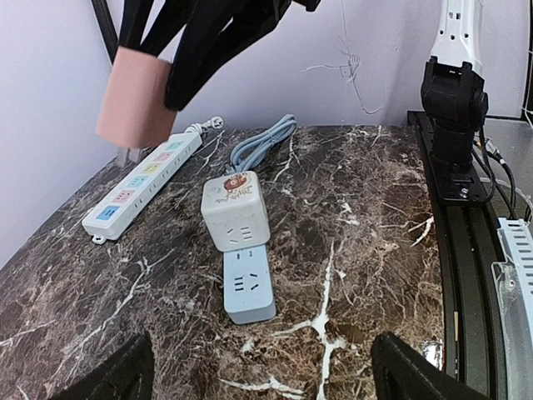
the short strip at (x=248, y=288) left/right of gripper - Left
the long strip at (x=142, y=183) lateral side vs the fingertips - Left
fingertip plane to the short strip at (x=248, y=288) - 0.133 meters
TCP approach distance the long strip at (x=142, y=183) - 0.366 meters
